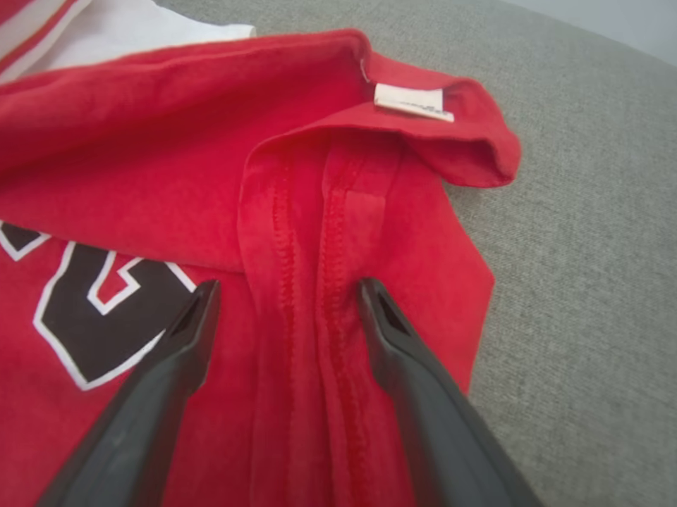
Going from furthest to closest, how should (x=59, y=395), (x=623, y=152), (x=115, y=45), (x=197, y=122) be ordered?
1. (x=623, y=152)
2. (x=115, y=45)
3. (x=197, y=122)
4. (x=59, y=395)

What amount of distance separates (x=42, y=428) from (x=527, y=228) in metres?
0.164

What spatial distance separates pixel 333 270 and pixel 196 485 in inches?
2.64

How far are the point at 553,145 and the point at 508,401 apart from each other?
0.363 ft

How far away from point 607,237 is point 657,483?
81 millimetres

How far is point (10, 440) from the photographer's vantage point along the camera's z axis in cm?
7.8

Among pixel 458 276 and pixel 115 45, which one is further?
pixel 115 45

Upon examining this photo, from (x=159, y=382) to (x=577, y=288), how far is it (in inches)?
5.19

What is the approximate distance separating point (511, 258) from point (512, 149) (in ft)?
0.119

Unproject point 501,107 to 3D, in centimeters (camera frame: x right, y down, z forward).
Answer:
(7.2, -6.5, 16.0)

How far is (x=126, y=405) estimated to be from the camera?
0.061 meters

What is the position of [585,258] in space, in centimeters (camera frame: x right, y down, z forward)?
(8.8, 0.2, 13.1)

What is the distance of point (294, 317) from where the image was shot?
0.099 metres

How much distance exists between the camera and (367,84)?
0.129 metres

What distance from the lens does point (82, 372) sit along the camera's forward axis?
0.286 feet

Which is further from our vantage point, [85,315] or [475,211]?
[475,211]

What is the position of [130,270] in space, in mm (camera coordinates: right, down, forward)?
(-64, 5, 100)

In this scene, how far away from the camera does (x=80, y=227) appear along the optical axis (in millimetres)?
99

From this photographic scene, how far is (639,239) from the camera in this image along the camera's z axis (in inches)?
5.54

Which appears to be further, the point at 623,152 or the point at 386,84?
the point at 623,152

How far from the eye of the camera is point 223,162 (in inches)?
4.50

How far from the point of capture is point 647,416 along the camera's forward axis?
0.111 m

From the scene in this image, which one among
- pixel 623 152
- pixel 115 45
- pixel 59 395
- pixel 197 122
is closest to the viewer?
pixel 59 395
